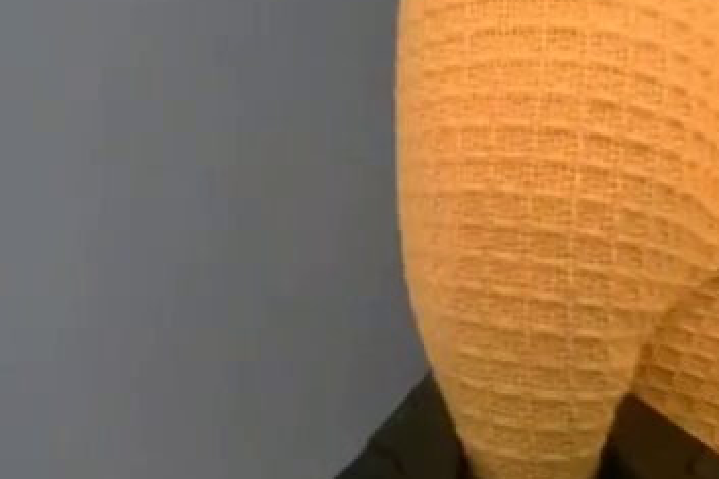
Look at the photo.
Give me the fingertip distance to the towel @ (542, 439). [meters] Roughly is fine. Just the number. 0.03
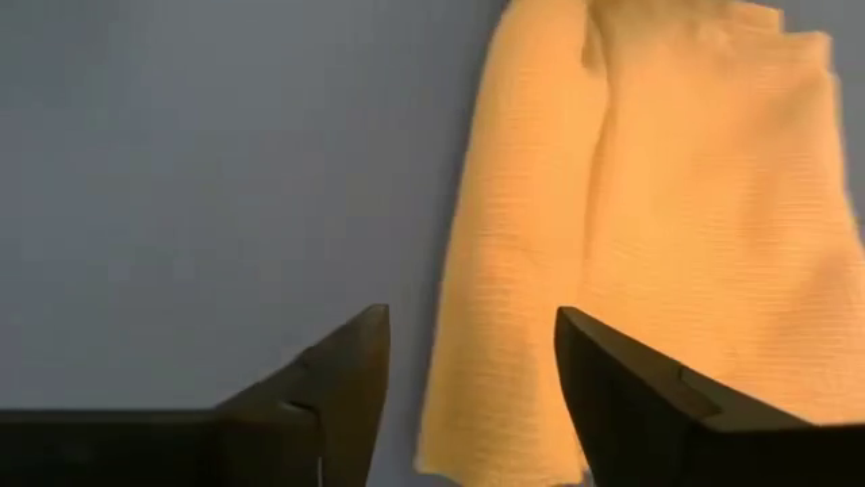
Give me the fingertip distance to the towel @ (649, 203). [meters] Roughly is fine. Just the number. 0.13
